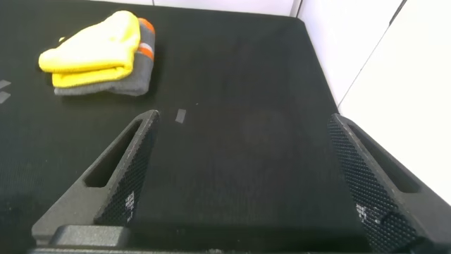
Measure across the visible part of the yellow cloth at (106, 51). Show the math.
True size ≈ 17.0 cm
Edge pixels: (52, 80), (140, 34)
Apparent size = sqrt((140 - 52)^2 + (80 - 34)^2) = 99 px
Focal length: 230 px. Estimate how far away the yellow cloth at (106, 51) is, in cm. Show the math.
Depth = focal length * true size / apparent size = 230 * 17.0 / 99 = 39.5 cm
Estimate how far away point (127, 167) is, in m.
0.084
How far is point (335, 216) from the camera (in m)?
0.301
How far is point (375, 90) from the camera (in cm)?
35.8
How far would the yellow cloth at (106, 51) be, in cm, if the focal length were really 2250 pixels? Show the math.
Depth = focal length * true size / apparent size = 2250 * 17.0 / 99 = 386.4 cm
